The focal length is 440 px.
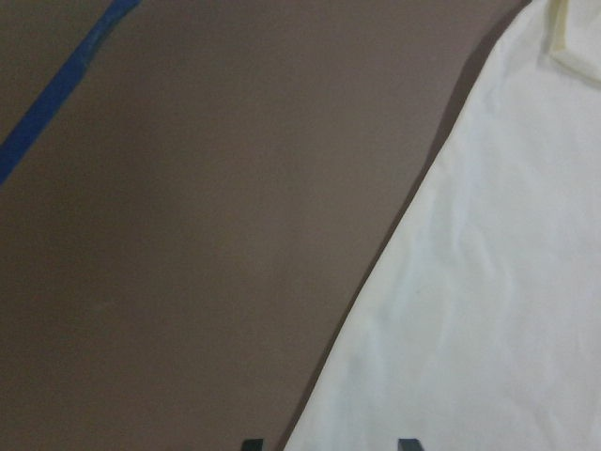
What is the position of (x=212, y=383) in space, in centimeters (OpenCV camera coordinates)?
(-3.6, 6.4, 17.9)

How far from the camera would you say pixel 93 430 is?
16.9 centimetres

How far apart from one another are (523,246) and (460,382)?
0.239ft

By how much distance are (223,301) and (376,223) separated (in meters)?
0.078

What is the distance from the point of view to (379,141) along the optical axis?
0.210 meters

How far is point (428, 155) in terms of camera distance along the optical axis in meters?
0.213

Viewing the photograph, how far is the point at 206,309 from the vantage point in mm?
184

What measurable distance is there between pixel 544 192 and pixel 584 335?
0.072 m

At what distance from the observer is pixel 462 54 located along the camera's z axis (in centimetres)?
22.5

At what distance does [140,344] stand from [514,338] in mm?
167

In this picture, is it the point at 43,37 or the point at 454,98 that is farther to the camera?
the point at 454,98

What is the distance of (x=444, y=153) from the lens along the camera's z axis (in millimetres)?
214

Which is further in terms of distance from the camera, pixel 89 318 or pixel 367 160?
pixel 367 160

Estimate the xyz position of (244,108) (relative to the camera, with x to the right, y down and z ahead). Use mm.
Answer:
(-26, -55, 201)

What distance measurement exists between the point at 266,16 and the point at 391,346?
0.541 feet

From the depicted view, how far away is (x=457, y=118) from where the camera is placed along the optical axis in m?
0.218

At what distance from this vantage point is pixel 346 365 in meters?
0.189

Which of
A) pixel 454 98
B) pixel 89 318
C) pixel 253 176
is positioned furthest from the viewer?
pixel 454 98

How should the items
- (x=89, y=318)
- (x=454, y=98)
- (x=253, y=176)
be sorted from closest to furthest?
(x=89, y=318) < (x=253, y=176) < (x=454, y=98)

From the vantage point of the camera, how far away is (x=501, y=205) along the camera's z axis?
0.704 feet

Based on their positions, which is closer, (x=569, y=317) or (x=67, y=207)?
(x=67, y=207)

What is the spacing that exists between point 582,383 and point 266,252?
163mm

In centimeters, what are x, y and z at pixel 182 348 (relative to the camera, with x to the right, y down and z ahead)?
(-4.9, 4.9, 17.9)
